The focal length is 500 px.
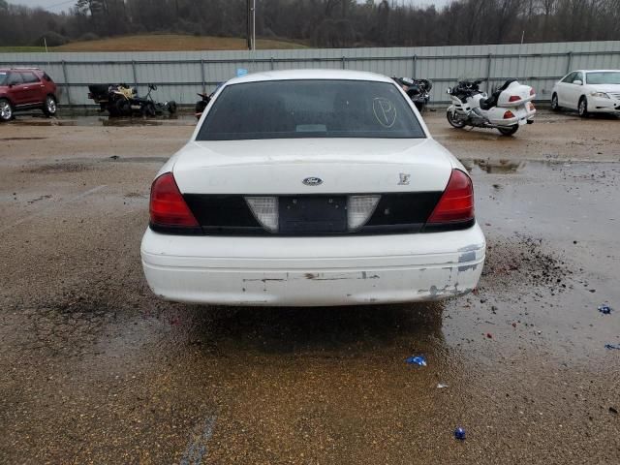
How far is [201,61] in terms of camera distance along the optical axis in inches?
934

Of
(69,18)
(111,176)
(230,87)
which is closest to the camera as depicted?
(230,87)

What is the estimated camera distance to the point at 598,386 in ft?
8.43

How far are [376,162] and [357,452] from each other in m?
1.37

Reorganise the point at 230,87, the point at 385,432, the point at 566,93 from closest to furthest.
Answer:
1. the point at 385,432
2. the point at 230,87
3. the point at 566,93

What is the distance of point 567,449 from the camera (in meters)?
2.15

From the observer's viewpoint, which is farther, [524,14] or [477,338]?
[524,14]

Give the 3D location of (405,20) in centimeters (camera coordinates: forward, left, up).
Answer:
(7081, -1346, 2985)

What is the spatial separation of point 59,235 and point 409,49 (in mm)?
20838

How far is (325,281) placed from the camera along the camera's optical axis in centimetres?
250

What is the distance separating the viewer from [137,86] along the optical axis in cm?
2423

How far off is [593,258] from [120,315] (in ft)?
12.6

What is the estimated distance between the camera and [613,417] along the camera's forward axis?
2.34 m

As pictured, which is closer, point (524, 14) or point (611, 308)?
point (611, 308)

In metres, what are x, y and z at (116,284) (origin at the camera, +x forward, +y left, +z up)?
(3.89, 1.50, -0.40)

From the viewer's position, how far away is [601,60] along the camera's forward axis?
22047mm

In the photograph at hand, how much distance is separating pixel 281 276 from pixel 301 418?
2.22 ft

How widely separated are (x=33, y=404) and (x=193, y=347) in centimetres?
86

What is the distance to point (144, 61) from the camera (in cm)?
2400

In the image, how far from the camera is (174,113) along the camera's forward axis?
2186 cm

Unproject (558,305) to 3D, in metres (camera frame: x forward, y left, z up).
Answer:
(3.46, -1.71, -0.50)

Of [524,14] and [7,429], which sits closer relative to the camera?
[7,429]

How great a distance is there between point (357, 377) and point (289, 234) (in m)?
0.85
